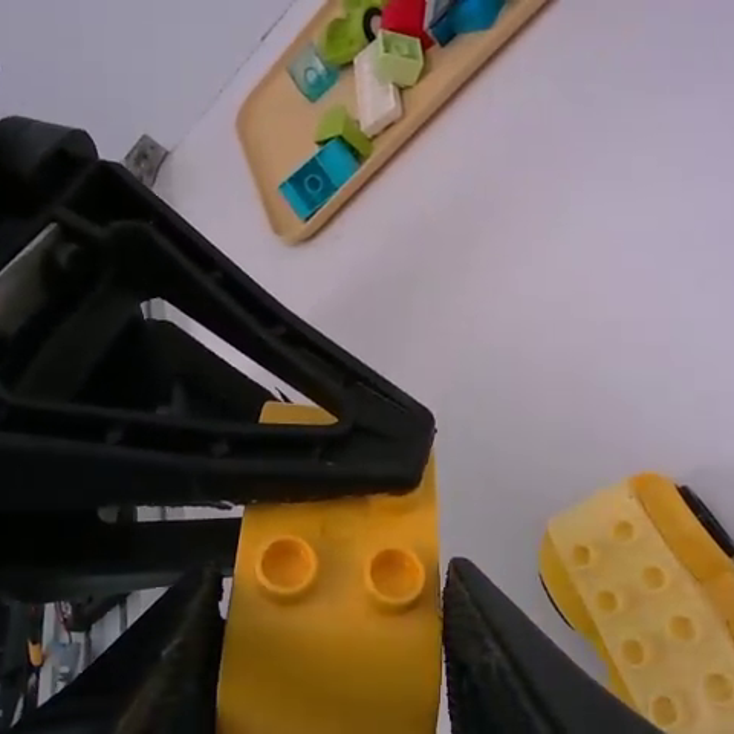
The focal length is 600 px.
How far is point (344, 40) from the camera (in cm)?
50.9
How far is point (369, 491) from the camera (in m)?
0.09
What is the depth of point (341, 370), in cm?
10.1
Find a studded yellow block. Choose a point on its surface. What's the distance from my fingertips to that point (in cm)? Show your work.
Where the fingertips would meet: pixel (333, 594), depth ≈ 9.5 cm
Studded yellow block: pixel (337, 610), depth ≈ 8.2 cm
Ahead = object depth - fingertip depth = 8.2 - 9.5 = -1.3 cm
Right of the fingertips ≈ 0.0 cm
Down from the fingertips ≈ -0.2 cm
Distance = √(ahead² + right² + down²) = √((-1.3)² + 0.0² + (-0.2)²) = 1.3 cm
